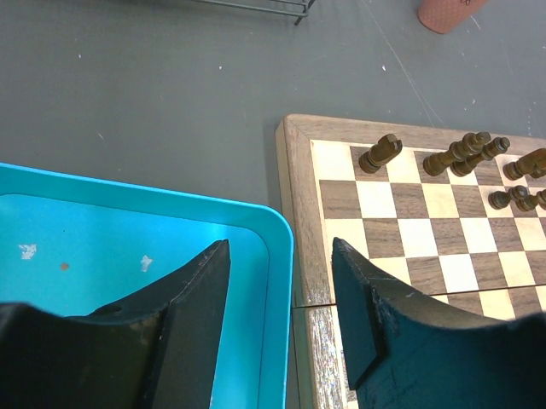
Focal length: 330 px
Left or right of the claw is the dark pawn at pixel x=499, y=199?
Right
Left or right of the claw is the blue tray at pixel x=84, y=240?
Left
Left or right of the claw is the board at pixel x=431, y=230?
Right
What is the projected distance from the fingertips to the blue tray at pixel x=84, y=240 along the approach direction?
3.4 centimetres
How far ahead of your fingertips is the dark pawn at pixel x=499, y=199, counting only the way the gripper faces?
10.5 centimetres
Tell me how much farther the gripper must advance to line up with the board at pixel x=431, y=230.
7.1 centimetres
